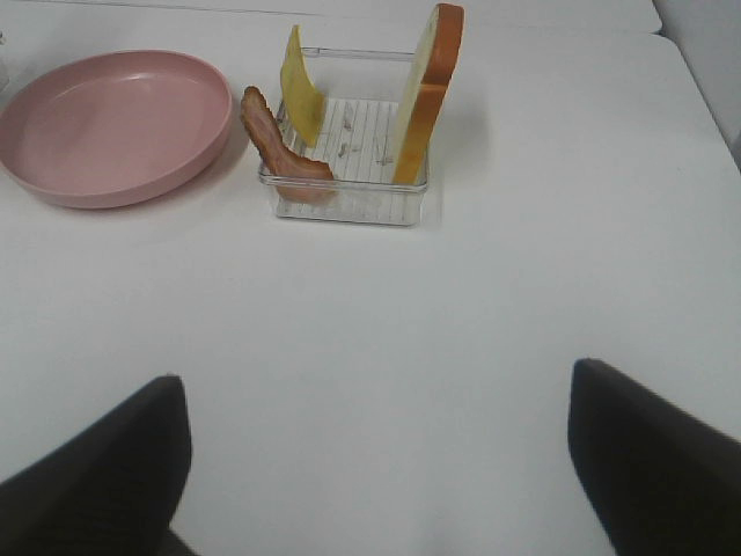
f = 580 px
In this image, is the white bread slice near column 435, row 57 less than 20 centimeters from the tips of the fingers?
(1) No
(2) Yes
1
